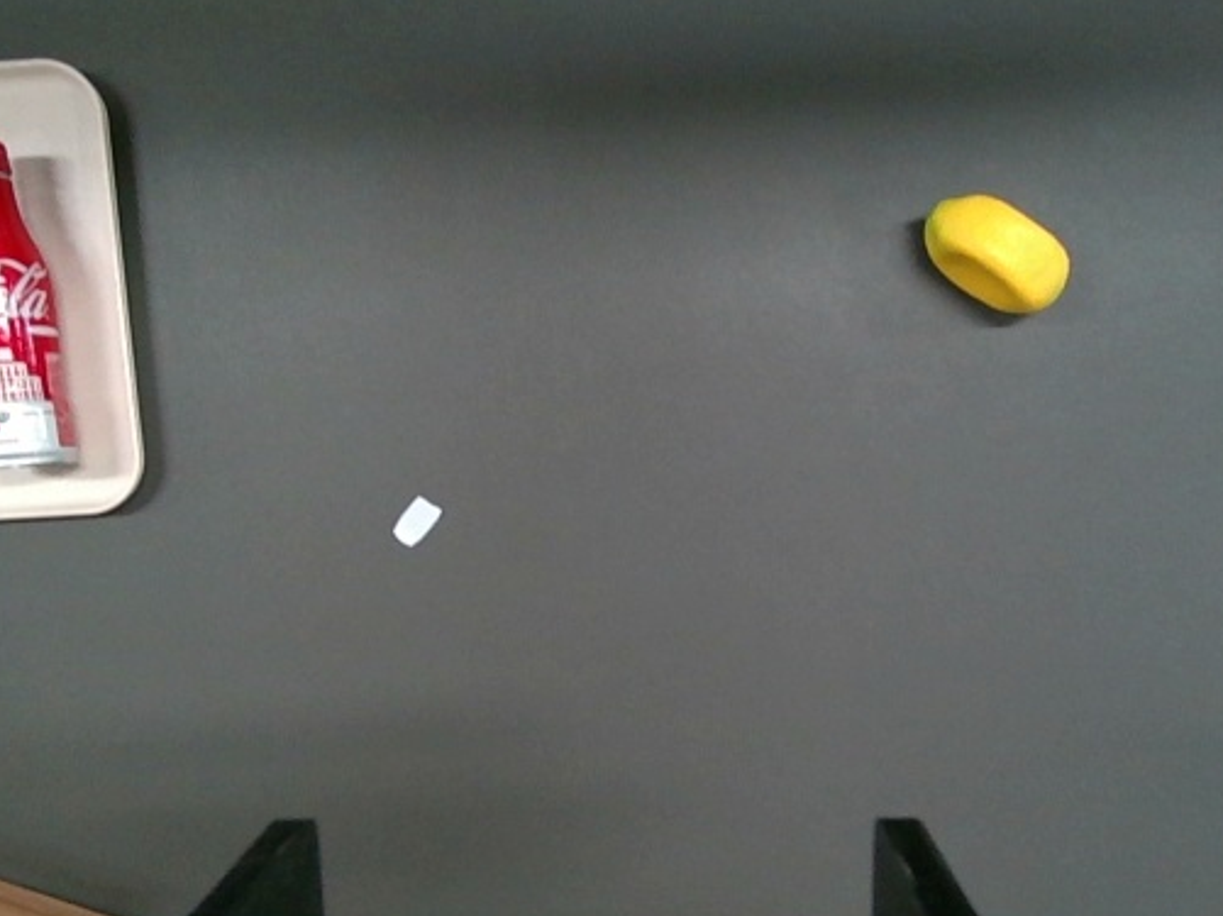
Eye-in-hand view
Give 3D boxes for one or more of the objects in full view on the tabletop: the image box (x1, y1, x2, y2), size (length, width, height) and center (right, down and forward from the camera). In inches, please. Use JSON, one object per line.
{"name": "yellow lemon", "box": [925, 195, 1069, 315], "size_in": [3.3, 1.9, 2.0], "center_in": [8.6, -4.5, 21.4]}

